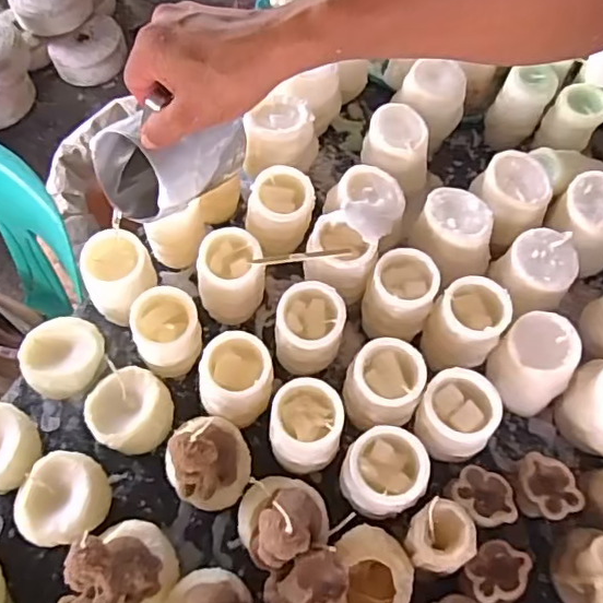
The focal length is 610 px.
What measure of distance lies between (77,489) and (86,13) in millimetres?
1420

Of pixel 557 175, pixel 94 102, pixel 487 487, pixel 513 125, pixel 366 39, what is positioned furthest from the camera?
pixel 94 102

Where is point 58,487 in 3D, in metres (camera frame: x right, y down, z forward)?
(-0.205, 0.154, 0.518)

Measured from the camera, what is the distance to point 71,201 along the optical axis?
90.9 centimetres

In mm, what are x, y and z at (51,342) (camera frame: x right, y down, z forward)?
(-232, 36, 558)

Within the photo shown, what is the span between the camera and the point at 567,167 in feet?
2.076

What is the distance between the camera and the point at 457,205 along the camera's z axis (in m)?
0.594

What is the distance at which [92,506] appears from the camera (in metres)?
0.517

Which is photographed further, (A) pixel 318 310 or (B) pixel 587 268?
(B) pixel 587 268

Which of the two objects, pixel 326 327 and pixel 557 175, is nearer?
pixel 326 327

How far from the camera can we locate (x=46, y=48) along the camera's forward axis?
1.529 metres

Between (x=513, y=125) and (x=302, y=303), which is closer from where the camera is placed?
(x=302, y=303)

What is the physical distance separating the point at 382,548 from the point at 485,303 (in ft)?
0.740

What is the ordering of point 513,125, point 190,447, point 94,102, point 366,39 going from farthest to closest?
point 94,102, point 513,125, point 190,447, point 366,39

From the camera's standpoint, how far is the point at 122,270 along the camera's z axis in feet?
1.818

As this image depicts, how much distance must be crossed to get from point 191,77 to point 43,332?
304 mm

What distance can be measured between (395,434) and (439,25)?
1.008 feet

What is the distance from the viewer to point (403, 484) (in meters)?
0.509

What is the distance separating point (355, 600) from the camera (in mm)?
498

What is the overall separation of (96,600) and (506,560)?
1.043 feet

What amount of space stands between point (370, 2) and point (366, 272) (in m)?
0.261

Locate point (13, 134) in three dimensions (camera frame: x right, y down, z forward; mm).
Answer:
(-749, -435, 1507)

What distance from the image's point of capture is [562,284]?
1.856 feet
